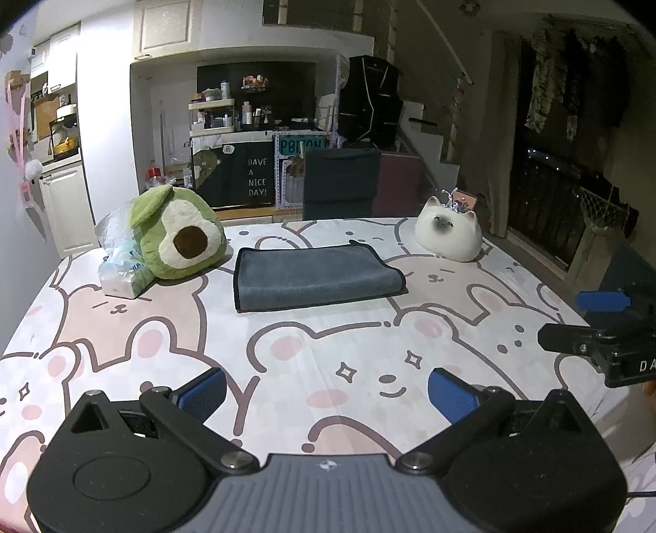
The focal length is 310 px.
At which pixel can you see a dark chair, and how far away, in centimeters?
(340, 185), 137.5 centimeters

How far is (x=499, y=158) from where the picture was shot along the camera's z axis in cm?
254.4

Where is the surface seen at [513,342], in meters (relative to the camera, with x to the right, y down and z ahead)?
(0.324, 0.074, 0.457)

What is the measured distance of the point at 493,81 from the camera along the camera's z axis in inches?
85.96

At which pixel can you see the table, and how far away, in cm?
(328, 349), 43.2 cm

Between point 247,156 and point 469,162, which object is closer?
point 247,156

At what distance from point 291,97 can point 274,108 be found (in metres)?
0.170

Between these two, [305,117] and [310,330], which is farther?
[305,117]

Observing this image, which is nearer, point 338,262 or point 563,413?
point 563,413

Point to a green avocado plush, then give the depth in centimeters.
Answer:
[176, 234], 51.3 centimeters

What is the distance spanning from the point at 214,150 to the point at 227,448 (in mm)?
2291

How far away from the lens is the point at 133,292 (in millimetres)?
484

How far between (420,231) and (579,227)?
95.05 inches

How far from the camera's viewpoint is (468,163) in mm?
2738

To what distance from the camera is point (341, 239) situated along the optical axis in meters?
0.724

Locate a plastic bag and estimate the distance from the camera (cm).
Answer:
(119, 271), 46.0 cm

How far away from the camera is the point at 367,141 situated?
2028 mm

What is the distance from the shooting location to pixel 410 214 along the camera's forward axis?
7.586ft

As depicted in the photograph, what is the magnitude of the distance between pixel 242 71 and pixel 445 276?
2.324 m

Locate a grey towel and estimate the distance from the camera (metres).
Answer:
(314,278), 0.557 metres

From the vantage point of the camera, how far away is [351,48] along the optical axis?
1589 mm

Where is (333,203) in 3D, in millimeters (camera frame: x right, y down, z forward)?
(29, -461, 1426)
